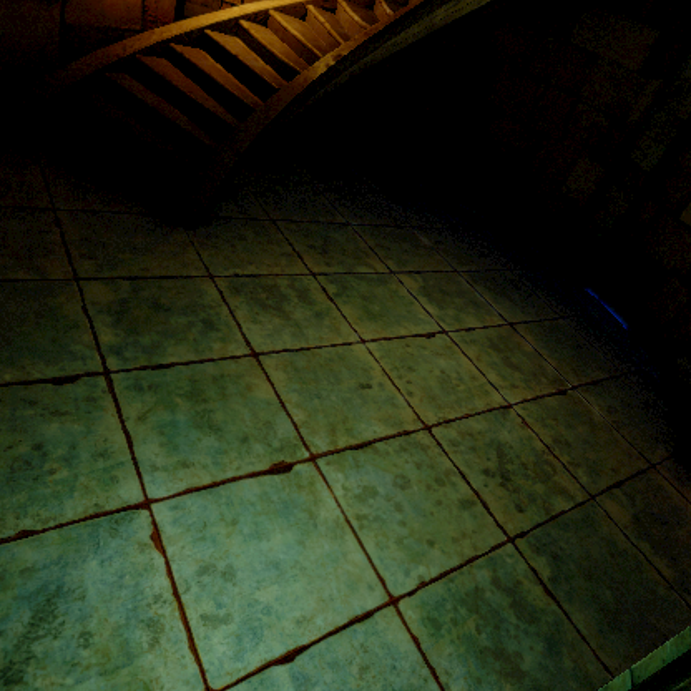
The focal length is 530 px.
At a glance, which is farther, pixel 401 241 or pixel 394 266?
pixel 401 241

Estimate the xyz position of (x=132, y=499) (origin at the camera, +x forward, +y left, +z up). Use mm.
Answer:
(3306, 1236, -903)

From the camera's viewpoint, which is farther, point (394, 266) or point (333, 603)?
point (394, 266)

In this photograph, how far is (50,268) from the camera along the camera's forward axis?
464cm

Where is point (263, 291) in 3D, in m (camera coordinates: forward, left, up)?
(5.32, 0.78, 0.53)

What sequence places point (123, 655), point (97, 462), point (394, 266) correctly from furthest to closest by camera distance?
point (394, 266), point (97, 462), point (123, 655)

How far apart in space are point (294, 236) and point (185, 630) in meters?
4.48

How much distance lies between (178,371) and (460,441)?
2.37 m

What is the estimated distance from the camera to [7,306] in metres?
4.18

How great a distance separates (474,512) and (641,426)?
284 centimetres

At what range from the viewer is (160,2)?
6859mm

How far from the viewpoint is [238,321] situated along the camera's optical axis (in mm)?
4857

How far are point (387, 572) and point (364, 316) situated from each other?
9.06ft

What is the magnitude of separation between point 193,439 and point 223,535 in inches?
29.3

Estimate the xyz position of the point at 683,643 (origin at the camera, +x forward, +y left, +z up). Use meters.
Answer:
(1.73, -1.15, -1.01)

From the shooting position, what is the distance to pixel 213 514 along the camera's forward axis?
3379 millimetres

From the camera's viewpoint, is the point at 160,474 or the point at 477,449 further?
the point at 477,449

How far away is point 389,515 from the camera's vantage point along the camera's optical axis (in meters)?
3.74

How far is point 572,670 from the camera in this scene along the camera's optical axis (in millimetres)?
3249

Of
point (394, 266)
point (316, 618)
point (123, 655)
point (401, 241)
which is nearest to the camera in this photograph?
point (123, 655)

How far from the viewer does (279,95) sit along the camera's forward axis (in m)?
5.86

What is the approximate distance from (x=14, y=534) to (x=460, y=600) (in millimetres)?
2578

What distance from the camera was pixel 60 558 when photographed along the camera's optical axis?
2.95 meters
